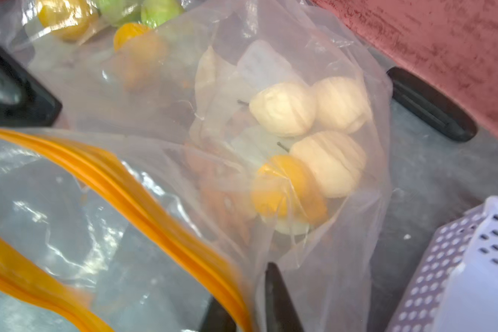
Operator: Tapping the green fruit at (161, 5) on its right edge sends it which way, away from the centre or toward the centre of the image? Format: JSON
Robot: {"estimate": "away from the centre"}
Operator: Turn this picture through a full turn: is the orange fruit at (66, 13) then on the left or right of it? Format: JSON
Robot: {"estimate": "left"}
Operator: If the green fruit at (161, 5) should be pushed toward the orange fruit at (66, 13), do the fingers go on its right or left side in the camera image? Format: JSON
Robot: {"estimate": "right"}
